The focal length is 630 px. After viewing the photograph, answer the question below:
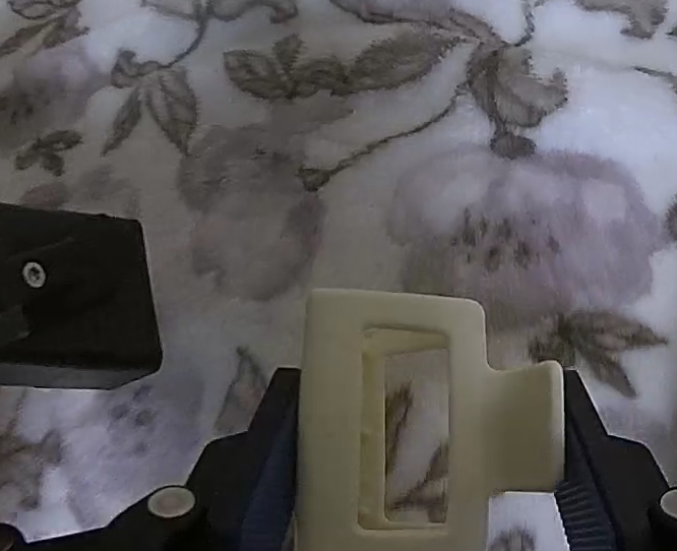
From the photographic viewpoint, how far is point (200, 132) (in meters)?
0.21

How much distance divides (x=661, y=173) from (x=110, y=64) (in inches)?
8.27

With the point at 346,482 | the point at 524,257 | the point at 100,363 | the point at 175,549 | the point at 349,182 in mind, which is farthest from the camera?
the point at 349,182

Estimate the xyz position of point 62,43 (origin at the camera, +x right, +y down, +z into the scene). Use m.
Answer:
(-0.124, -0.098, 0.242)

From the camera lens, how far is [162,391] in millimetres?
182

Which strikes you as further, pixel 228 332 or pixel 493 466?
pixel 228 332

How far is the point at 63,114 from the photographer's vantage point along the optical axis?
0.780 feet

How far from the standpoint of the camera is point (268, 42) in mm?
210

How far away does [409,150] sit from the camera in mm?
184

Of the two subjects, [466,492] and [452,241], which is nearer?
[466,492]

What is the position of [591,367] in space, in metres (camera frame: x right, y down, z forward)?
(0.064, 0.024, 0.149)

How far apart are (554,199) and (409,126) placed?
0.05 meters

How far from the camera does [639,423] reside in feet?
0.46

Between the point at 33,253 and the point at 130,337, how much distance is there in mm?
35

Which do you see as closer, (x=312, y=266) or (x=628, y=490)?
(x=628, y=490)

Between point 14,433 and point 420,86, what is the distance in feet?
0.59

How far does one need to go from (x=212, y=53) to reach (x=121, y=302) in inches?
4.61

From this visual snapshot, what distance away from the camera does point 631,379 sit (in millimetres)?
145

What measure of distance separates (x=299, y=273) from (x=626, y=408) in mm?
98

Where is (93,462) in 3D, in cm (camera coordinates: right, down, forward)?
(-7.8, 5.9, 18.1)

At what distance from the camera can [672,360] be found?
5.62 inches

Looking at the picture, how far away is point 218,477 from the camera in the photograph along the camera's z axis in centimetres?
9.0

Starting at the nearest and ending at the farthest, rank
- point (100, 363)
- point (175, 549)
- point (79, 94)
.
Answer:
point (175, 549) → point (100, 363) → point (79, 94)
